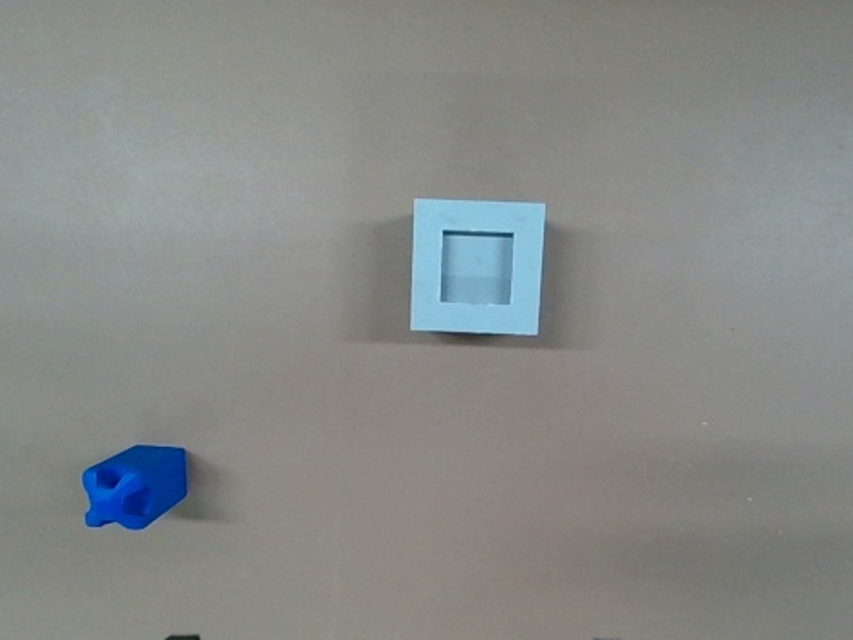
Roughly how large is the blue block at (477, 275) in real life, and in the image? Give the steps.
True span: about 9.0 cm
Edge pixels: (475, 333), (480, 201)
Apparent span = sqrt((480 - 475)^2 + (333 - 201)^2) = 132 px
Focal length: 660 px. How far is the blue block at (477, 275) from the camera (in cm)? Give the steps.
Distance = focal length * true span / apparent span = 660 * 9.0 / 132 = 45.0 cm
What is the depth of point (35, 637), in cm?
60.0
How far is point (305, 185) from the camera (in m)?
0.525
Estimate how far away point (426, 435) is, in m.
0.560
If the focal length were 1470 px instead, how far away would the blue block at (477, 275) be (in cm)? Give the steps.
Distance = focal length * true span / apparent span = 1470 * 9.0 / 132 = 100.2 cm
